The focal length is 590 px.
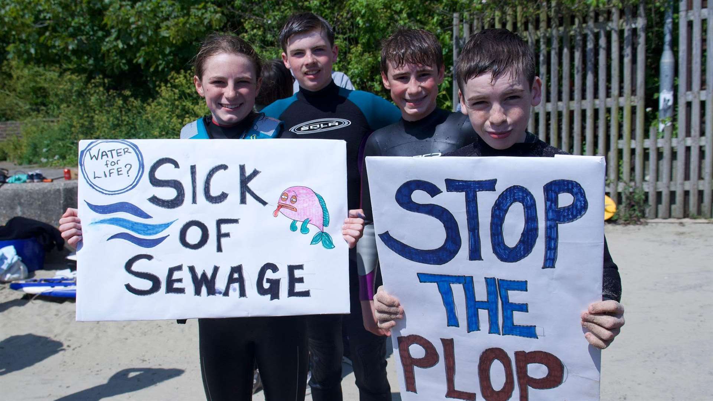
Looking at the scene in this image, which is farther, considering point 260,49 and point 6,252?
point 260,49

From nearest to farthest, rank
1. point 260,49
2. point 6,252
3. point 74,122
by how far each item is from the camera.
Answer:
1. point 6,252
2. point 260,49
3. point 74,122

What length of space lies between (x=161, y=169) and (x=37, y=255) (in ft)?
15.0

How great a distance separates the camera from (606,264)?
1.74 m

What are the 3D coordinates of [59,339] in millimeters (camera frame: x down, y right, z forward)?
(1094, -2348, 4652)

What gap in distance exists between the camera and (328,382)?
275cm

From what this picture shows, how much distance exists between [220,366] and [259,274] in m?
0.43

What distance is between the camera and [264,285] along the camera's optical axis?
2.16 metres

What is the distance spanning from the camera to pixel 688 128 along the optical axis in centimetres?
633

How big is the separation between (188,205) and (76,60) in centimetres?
1218

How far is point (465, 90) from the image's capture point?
6.01ft

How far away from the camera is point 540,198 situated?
1.67 m

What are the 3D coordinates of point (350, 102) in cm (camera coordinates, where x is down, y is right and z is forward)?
(-46, -3, 277)

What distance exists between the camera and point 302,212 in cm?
216

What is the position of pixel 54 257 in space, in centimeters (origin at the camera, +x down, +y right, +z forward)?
(62, -327, 638)

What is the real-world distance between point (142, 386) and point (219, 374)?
1812 mm

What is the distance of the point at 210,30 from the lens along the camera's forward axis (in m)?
10.7

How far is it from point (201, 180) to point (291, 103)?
795 millimetres

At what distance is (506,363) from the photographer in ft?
5.76

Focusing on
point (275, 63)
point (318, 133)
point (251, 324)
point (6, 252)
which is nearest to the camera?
point (251, 324)

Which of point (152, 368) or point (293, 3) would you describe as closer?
point (152, 368)

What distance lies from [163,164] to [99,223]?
32cm

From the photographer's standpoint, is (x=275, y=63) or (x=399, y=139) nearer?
(x=399, y=139)
